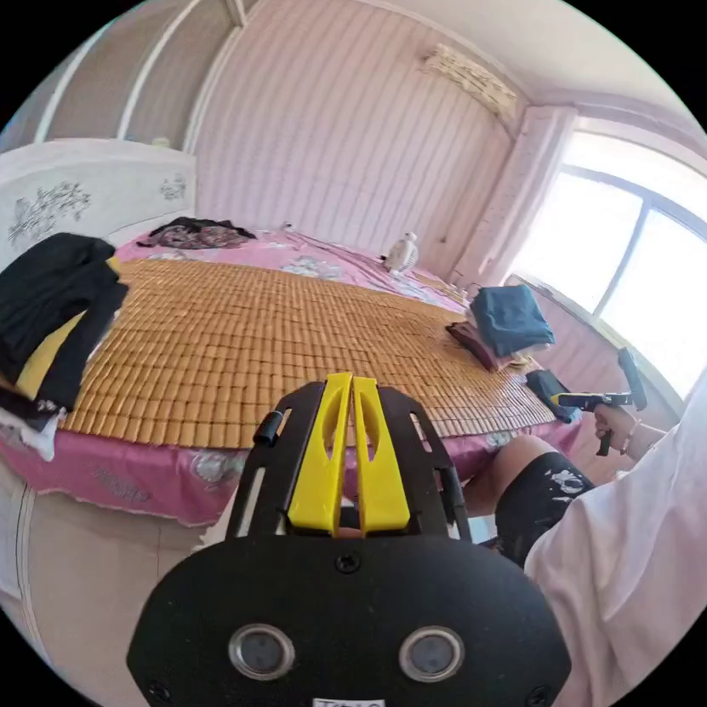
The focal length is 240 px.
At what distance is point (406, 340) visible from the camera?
789mm

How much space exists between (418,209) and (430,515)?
8.000ft

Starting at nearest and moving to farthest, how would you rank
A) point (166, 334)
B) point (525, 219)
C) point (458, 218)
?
point (166, 334) → point (525, 219) → point (458, 218)

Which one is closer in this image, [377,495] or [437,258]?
[377,495]

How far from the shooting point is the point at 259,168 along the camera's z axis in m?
1.504

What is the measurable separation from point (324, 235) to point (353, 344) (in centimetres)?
168.6

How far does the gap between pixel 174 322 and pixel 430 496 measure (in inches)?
25.35

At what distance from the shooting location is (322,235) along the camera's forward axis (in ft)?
6.483

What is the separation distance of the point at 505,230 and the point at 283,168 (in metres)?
1.998

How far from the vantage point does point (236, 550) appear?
42 millimetres

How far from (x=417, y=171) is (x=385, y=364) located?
6.683 feet

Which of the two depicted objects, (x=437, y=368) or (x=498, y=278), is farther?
(x=498, y=278)

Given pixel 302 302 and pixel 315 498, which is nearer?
pixel 315 498

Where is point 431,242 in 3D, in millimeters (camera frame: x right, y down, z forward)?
(774, -1115, 2202)

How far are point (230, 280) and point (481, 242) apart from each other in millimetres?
2332

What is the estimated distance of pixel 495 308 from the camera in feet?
2.605

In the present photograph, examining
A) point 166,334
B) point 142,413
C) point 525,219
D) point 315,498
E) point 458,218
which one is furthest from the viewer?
point 458,218

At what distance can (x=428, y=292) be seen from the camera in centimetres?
149.4

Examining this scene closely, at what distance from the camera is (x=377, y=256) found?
75.34 inches

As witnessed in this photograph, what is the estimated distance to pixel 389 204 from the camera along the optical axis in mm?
1912

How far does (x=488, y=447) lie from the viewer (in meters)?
0.532

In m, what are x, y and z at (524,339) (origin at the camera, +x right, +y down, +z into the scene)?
(0.617, -0.060, 0.739)

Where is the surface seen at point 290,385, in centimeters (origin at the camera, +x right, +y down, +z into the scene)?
(-12.2, 6.1, 45.1)
